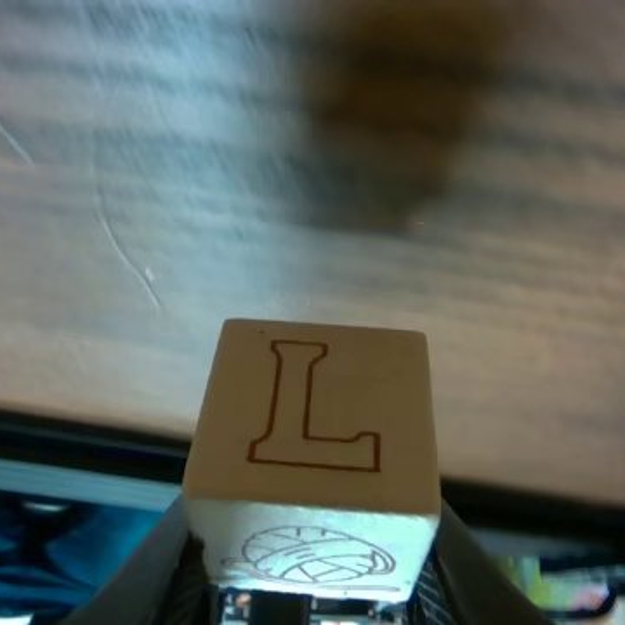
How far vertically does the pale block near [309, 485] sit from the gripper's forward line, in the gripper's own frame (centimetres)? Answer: Up by 2.2 cm
